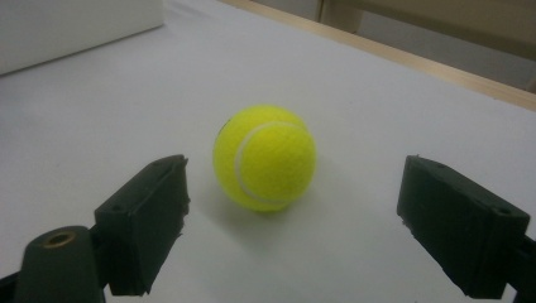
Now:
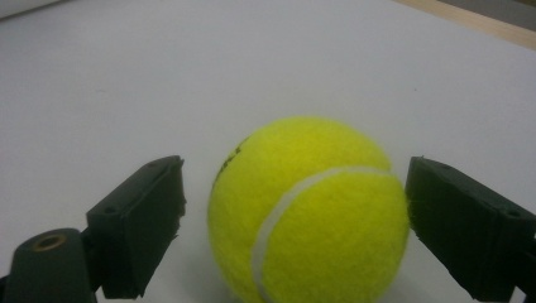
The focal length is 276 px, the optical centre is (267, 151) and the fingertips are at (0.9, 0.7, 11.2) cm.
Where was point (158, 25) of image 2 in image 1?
[173, 59]
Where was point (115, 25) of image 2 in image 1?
[142, 59]
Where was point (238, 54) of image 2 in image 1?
[231, 78]
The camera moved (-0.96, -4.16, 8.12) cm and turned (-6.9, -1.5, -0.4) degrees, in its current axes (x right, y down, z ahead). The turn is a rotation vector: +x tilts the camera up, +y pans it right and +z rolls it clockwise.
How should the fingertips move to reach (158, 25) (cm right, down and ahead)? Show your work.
Match in image 1: (173, 59)
Lens distortion: small
Without the rotation = (173, 59) rotated by (6.9, 1.5, 0.4) degrees = (177, 21)
Disparity in x = 177 − 158 = 19 px
Pixels from centre = 177 − 267 = -90 px
Depth = (focal length × move right − pixels from centre × move ahead) ÷ disparity = (276 × (-0.96) − (-90) × 8.12) ÷ 19 = (-264.96 − (-730.8)) ÷ 19 = 465.84 ÷ 19 = 24.5 cm
Right of the camera ≈ -9.8 cm
Down from the camera ≈ -11.3 cm
From the fingertips = (right, down, depth) − fingertips = (-9.8, -11.3, 24.5) − (0.9, 0.7, 11.2) = (-10.7, -12.0, 13.3) cm
Between the fingers? no
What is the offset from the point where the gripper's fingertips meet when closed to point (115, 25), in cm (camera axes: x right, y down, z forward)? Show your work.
Match in image 1: (142, 59)
Lens distortion: small
Without the rotation = (142, 59) rotated by (6.9, 1.5, 0.4) degrees = (145, 21)
Disparity in x = 145 − 115 = 30 px
Pixels from centre = 145 − 267 = -122 px
Depth = (focal length × move right − pixels from centre × move ahead) ÷ disparity = (276 × (-0.96) − (-122) × 8.12) ÷ 30 = (-264.96 − (-990.64)) ÷ 30 = 725.68 ÷ 30 = 24.2 cm
Right of the camera ≈ -13.5 cm
Down from the camera ≈ -11.1 cm
From the fingertips = (right, down, depth) − fingertips = (-13.5, -11.1, 24.2) − (0.9, 0.7, 11.2) = (-14.4, -11.8, 13.0) cm
Between the fingers? no
